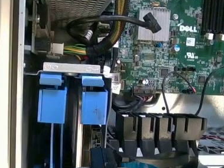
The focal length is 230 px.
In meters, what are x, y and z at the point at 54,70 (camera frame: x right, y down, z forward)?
(-0.045, -0.011, 0.176)

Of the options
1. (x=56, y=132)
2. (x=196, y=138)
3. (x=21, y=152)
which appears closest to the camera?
(x=21, y=152)

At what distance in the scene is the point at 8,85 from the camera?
0.314 metres

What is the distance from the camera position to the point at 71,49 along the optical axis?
0.791 ft

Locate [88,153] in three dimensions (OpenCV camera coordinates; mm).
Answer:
(-20, 58, 193)

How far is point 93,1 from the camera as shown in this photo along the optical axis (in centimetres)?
18.6

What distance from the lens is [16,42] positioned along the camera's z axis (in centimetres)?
16.1

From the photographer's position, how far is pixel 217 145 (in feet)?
1.022

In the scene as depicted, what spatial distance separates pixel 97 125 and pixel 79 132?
0.052 feet

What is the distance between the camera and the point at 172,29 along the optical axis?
347 mm

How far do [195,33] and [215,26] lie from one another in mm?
29

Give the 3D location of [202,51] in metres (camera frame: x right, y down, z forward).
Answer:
(0.132, -0.047, 0.360)

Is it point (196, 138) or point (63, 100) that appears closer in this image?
point (63, 100)

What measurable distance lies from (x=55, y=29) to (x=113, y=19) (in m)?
0.107

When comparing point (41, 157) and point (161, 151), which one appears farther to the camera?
point (161, 151)

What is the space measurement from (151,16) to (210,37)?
0.352 feet

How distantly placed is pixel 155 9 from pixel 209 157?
199 millimetres

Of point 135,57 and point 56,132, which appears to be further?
point 135,57

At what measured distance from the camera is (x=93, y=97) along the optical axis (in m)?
0.184

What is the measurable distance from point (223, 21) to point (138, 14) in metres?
0.130

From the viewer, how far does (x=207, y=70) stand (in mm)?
365

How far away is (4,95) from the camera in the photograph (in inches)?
12.33

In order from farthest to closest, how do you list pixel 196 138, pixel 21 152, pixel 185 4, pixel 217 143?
pixel 185 4
pixel 217 143
pixel 196 138
pixel 21 152
